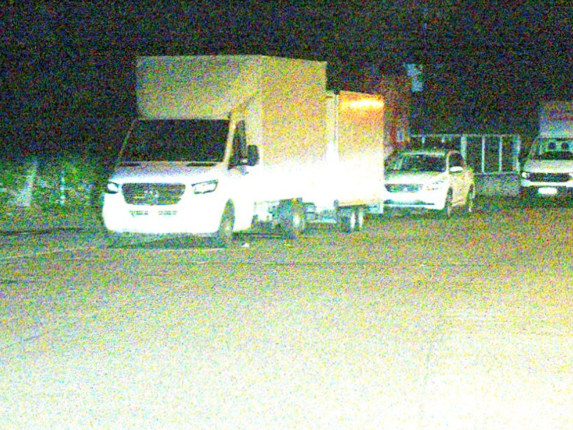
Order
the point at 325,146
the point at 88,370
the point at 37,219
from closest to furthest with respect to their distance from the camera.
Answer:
the point at 88,370, the point at 325,146, the point at 37,219

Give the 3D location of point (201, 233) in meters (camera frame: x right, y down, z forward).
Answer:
(-1.34, 0.30, 37.81)

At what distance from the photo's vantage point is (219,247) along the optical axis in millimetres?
38182

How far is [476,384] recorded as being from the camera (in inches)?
664

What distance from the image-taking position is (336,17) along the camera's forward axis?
55828 mm

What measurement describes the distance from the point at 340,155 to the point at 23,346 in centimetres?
2440

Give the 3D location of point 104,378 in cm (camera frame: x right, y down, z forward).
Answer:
(-128, 114, 1697)

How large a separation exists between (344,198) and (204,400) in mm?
29717

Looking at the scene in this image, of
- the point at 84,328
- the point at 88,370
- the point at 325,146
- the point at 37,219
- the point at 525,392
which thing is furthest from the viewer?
the point at 37,219

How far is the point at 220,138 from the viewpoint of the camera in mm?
39250

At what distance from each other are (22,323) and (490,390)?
294 inches

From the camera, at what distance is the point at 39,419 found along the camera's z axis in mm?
14435

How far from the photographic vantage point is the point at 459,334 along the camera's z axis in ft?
71.5

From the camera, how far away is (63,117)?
45254 millimetres

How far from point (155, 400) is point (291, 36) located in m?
44.0

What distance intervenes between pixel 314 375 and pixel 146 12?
27.2 m

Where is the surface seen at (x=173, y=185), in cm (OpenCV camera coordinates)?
(-179, -47, 3811)

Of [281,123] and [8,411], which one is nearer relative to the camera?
[8,411]

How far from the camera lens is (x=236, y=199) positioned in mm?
38082

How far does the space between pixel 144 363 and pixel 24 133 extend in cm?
2709

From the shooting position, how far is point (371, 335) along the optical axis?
2136cm

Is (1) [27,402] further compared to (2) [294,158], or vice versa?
(2) [294,158]

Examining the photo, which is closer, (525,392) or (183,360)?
(525,392)
